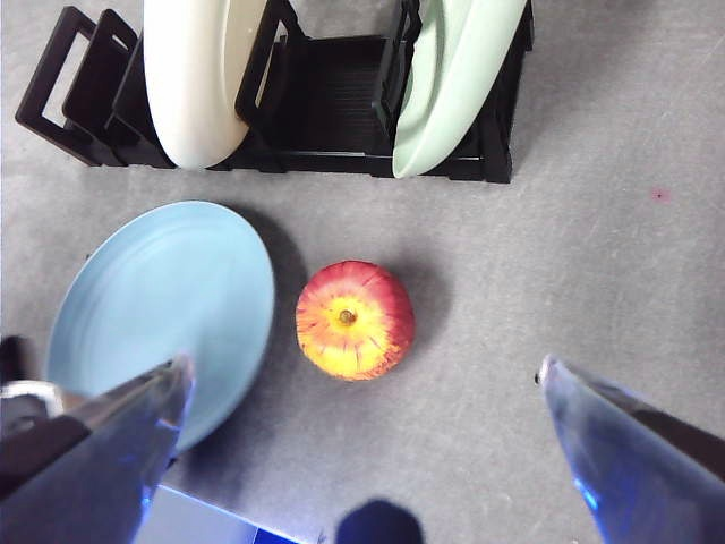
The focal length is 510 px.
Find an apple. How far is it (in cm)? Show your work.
Position in the image: (356, 322)
Edge pixels: (355, 261), (355, 380)
Span in pixels = 380 - 261 = 119 px
True span ≈ 6.8 cm
Depth = focal length × true span / span in pixels = 510 × 6.8 / 119 = 29.1 cm
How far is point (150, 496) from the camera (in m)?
0.109
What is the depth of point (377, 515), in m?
0.310
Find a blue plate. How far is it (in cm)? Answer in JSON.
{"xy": [179, 282], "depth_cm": 41.4}
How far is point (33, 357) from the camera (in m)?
0.446
